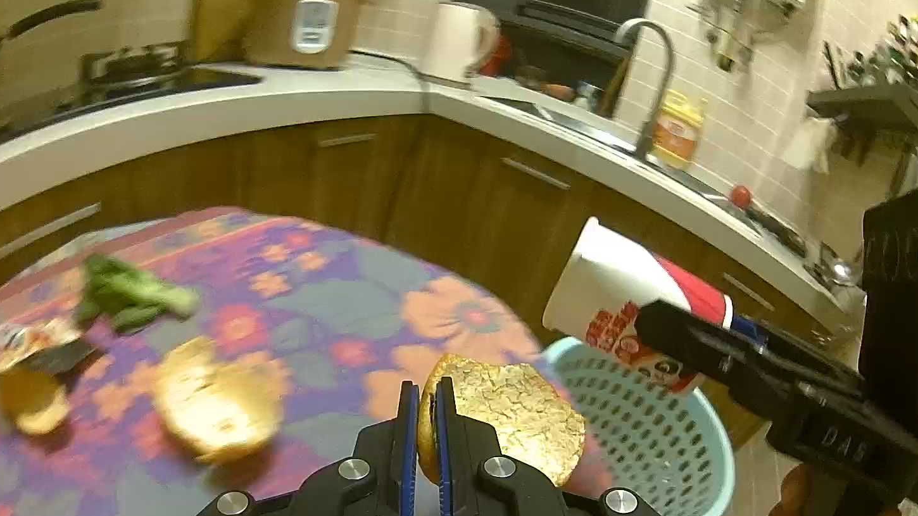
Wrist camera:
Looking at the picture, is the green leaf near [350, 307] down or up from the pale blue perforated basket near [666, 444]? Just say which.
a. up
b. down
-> a
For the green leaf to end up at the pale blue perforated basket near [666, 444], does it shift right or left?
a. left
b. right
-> b
